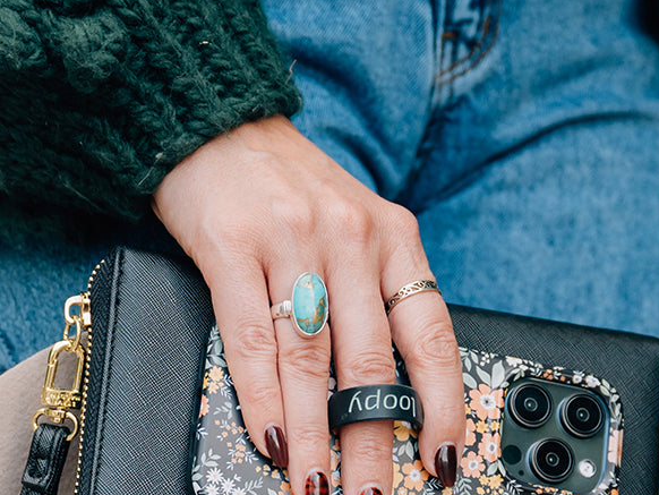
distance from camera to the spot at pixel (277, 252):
493 mm
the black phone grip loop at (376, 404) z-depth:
494 mm
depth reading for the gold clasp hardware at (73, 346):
505 mm
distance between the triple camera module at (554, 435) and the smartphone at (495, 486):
31 mm
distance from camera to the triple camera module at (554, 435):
533 mm
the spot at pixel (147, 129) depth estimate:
500 mm
